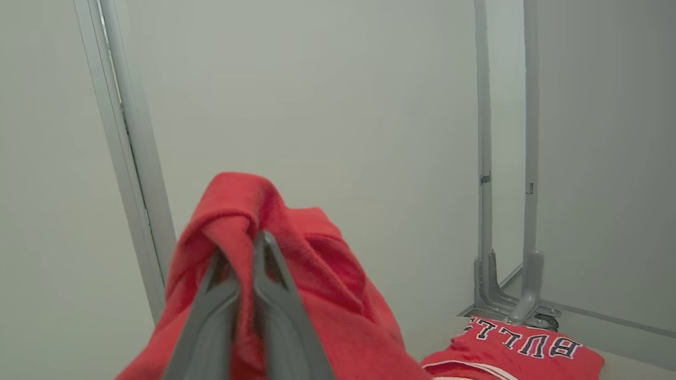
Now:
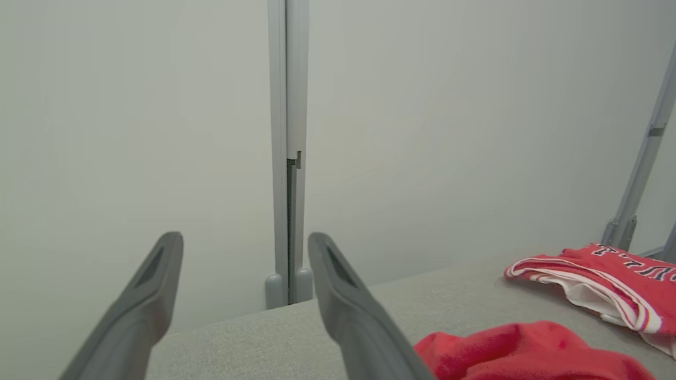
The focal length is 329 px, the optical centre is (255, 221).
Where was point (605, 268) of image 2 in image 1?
[493, 359]
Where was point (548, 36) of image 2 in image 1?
[384, 123]
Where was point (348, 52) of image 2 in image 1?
[208, 171]
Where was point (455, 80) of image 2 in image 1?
[317, 176]
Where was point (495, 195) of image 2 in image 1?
[379, 265]
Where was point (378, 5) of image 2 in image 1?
[228, 124]
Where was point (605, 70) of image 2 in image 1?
[436, 139]
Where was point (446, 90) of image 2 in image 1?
[311, 186]
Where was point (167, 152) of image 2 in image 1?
[6, 326]
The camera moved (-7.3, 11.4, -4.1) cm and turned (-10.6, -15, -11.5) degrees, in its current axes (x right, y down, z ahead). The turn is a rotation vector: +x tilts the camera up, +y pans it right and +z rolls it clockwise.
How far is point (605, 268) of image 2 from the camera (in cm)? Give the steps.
Same point in image 1: (493, 359)
Lens distortion: too large to triangulate
Depth ≈ 39.7 cm
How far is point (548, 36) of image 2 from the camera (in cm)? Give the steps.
Same point in image 1: (384, 123)
Lens distortion: too large to triangulate
Depth ≈ 66.1 cm
